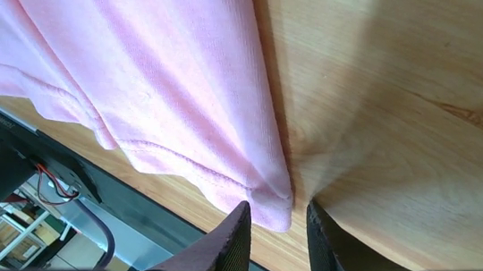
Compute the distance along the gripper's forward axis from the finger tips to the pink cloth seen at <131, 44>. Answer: About 2.5 centimeters, forward only.
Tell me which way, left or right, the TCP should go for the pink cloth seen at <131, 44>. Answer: Left, judging by the image.
